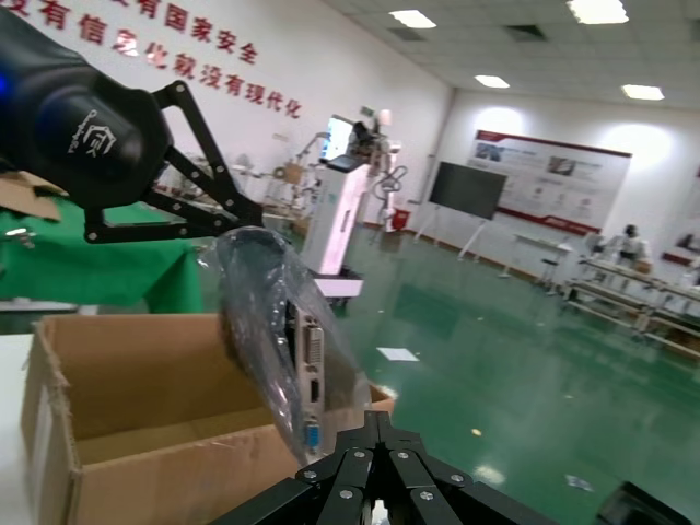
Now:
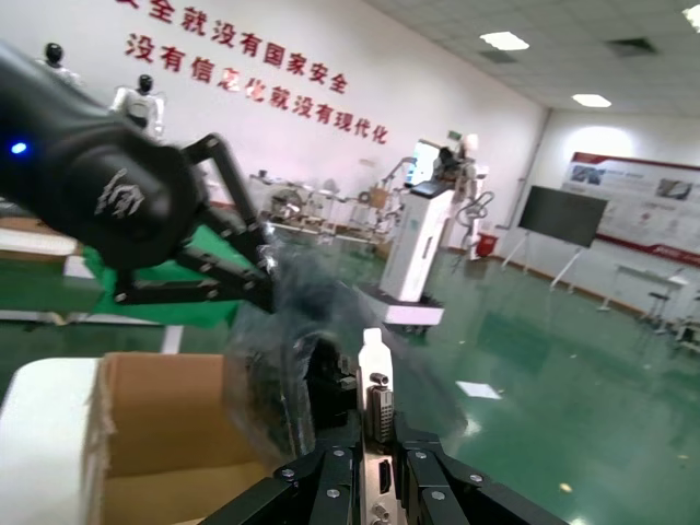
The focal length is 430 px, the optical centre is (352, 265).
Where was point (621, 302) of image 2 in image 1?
[519, 269]
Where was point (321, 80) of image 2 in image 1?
[229, 49]
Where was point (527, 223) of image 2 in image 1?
[437, 198]
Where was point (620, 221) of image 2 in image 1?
[518, 195]
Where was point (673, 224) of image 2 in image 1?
[561, 197]
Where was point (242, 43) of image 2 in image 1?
[138, 2]
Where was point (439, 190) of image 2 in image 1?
[355, 164]
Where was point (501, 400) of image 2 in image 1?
[418, 362]
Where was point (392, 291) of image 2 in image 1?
[312, 265]
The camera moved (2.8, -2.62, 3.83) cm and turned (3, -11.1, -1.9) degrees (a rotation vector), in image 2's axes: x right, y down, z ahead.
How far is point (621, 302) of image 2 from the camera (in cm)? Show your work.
In image 1: (519, 269)
Lens distortion: small
Corrected for the turn = (519, 269) rotated by (-3, 11.1, 1.9) degrees = (624, 301)
Shift in x = 624 − 621 = 3 px, too small to triangulate
Depth ≈ 608.6 cm
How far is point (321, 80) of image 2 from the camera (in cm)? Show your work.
In image 1: (229, 49)
Lens distortion: small
Corrected for the turn = (229, 49) rotated by (-3, 11.1, 1.9) degrees = (324, 81)
Shift in x = 324 − 321 = 3 px, too small to triangulate
Depth ≈ 572.4 cm
